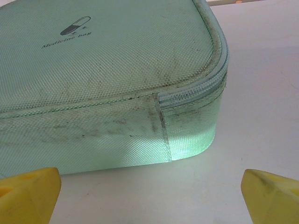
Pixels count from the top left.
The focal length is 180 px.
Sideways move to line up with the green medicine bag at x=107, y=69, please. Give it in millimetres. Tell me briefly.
About 29 millimetres to the left.

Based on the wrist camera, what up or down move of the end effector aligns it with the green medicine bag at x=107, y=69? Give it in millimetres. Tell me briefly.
Estimate: 43 millimetres up.

